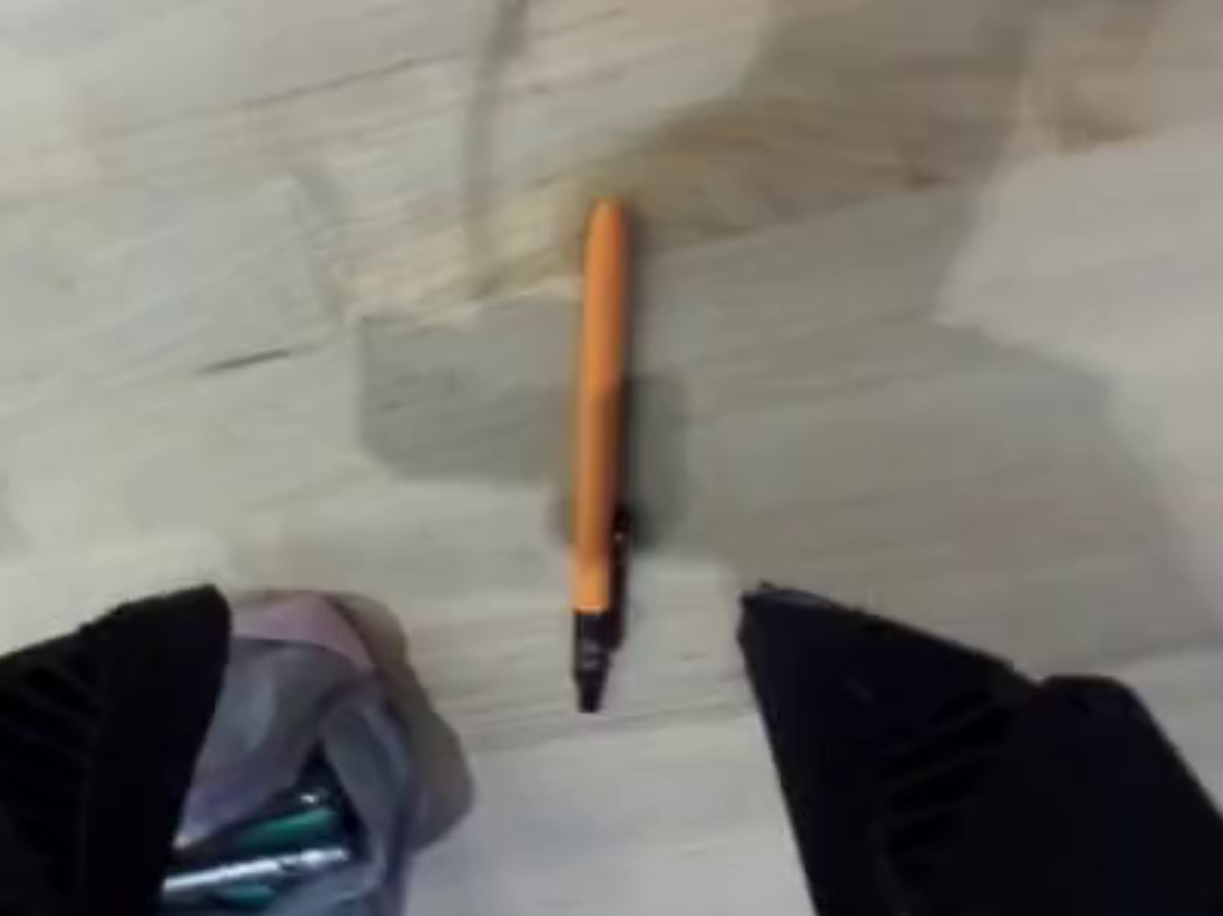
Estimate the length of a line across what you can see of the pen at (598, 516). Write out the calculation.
True size ≈ 14.4 cm
Endpoints: (596, 708), (603, 201)
Apparent size = √((603 − 596)² + (708 − 201)²) = 507 px
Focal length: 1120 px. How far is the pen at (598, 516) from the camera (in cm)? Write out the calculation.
Distance = focal length × true size ÷ apparent size = 1120 × 14.4 ÷ 507 = 31.8 cm
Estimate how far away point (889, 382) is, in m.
0.291
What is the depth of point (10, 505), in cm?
35.8
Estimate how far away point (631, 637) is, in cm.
33.1
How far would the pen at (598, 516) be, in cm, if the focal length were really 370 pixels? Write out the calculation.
Distance = focal length × true size ÷ apparent size = 370 × 14.4 ÷ 507 = 10.5 cm
